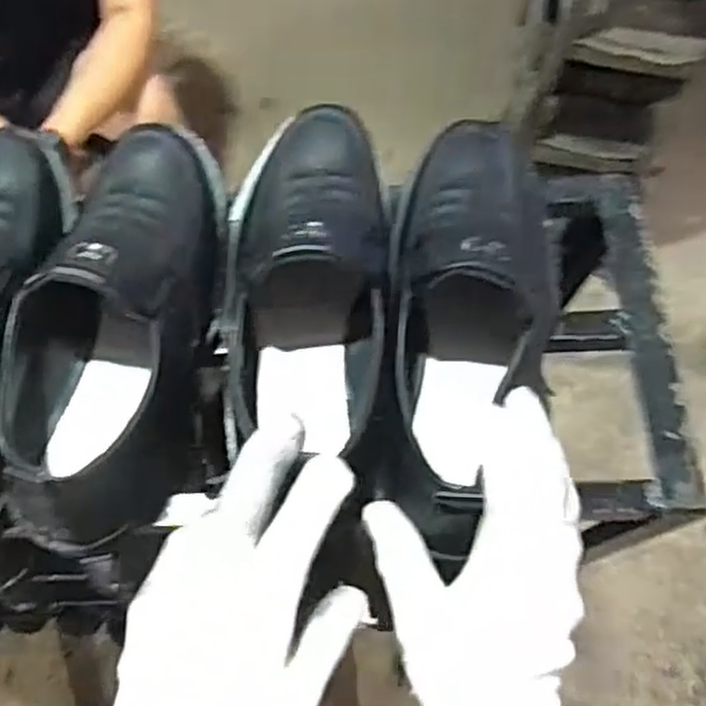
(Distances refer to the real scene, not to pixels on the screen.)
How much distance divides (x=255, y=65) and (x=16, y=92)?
1002mm

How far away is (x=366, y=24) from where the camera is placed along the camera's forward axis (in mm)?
2063

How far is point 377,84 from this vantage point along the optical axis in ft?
6.94

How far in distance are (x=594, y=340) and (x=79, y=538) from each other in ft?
1.11

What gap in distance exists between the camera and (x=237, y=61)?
207.2 cm

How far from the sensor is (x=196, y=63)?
5.769ft

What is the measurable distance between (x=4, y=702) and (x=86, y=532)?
1.20 metres

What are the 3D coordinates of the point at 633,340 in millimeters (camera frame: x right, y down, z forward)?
(170, -5, 480)

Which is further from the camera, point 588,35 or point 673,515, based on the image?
point 588,35

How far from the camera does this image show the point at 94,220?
0.44 meters

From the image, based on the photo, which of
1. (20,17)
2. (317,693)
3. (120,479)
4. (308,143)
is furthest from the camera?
(20,17)

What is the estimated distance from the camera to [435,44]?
2.14 meters

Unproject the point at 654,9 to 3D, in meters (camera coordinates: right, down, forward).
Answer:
(0.406, -0.465, 1.124)

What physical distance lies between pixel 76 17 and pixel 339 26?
3.340 ft

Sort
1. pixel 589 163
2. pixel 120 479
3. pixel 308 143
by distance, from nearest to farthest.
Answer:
1. pixel 120 479
2. pixel 308 143
3. pixel 589 163

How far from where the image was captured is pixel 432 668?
0.36 m

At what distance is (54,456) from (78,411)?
3.2 centimetres

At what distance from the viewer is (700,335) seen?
1.50 meters

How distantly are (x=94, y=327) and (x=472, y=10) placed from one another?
198.1 cm

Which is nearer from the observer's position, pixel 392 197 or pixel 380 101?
pixel 392 197

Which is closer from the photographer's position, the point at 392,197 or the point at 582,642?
the point at 392,197

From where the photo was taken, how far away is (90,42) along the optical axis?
3.824 ft

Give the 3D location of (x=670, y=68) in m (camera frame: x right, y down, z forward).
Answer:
(0.450, -0.403, 1.175)
